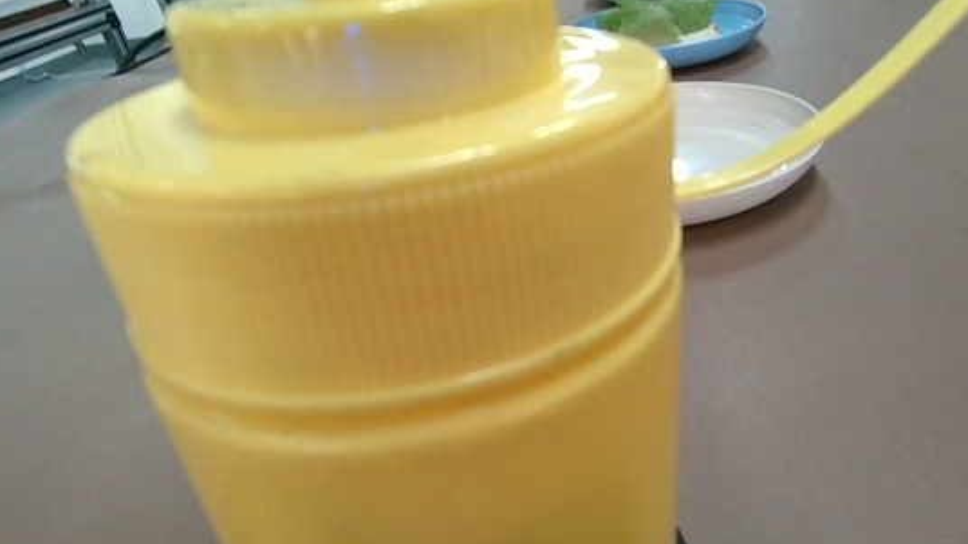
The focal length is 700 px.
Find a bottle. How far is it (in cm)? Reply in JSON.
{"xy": [385, 235], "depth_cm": 6.6}
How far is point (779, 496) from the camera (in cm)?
22.2
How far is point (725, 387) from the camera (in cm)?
26.7
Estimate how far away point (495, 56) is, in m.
0.071
